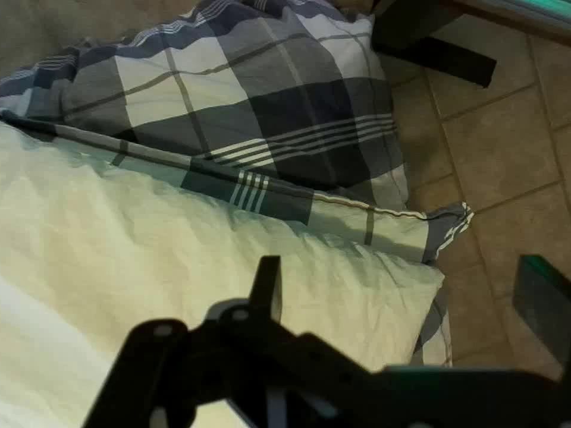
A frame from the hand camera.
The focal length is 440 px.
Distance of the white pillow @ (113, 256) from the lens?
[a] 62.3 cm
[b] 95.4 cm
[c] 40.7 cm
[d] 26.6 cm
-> c
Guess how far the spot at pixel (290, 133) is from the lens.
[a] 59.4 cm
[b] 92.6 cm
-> a
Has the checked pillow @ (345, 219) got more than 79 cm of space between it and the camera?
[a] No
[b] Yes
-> a
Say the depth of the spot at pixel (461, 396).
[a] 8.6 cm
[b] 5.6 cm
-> a
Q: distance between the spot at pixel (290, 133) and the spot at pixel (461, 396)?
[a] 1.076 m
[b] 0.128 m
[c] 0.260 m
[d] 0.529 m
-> d
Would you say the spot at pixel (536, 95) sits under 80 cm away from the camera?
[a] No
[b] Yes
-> a
